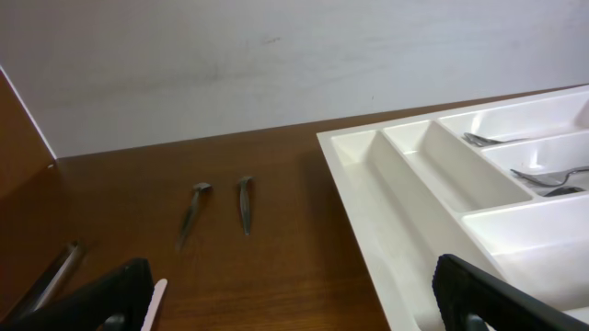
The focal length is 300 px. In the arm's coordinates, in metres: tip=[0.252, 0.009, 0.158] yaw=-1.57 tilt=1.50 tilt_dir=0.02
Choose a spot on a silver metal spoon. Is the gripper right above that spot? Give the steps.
Silver metal spoon: pixel (550, 179)
Where the gripper would land: below the image
Error right in the image: about 0.288 m
Error up in the image: about 0.238 m
Image right, in the arm's axes = (cos(yaw), sin(yaw)) = (cos(-1.57), sin(-1.57)) = (0.001, -1.000)
Image up, in the arm's axes = (-sin(yaw), cos(yaw)) = (1.000, 0.001)
Move = error right * image right + error up * image up = 0.288 * (0.001, -1.000) + 0.238 * (1.000, 0.001) = (0.238, -0.288) m
New position = tip + move = (0.252, 0.009) + (0.238, -0.288) = (0.490, -0.279) m
Distance to move = sqrt(0.238^2 + (-0.288)^2) = 0.374 m
Lined up (within 0.02 m)? 0.374 >= 0.02, so no
